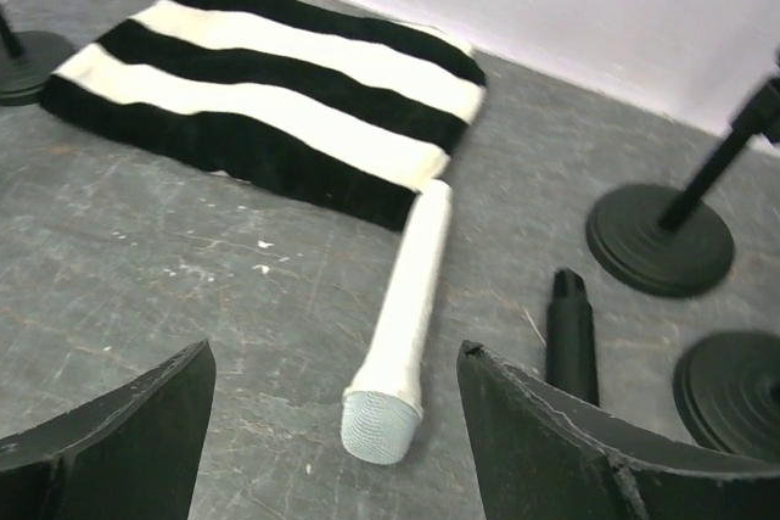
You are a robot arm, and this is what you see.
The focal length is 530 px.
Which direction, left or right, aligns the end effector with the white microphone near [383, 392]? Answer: right
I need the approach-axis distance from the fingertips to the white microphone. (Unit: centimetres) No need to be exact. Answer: 7 centimetres
